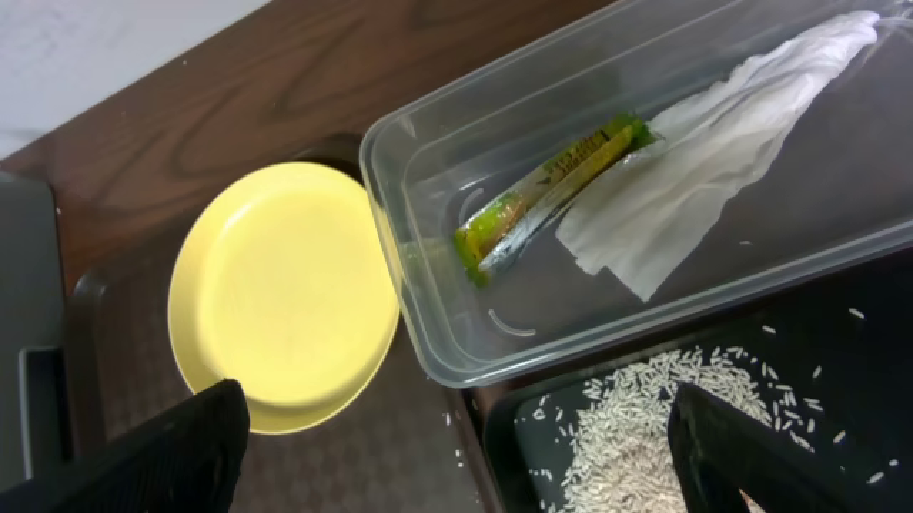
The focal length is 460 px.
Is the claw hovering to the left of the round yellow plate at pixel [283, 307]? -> No.
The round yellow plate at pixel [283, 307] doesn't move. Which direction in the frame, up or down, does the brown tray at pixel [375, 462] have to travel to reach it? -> up
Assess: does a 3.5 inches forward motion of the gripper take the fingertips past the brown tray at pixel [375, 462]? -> No.
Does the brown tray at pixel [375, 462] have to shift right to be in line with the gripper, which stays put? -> Yes.
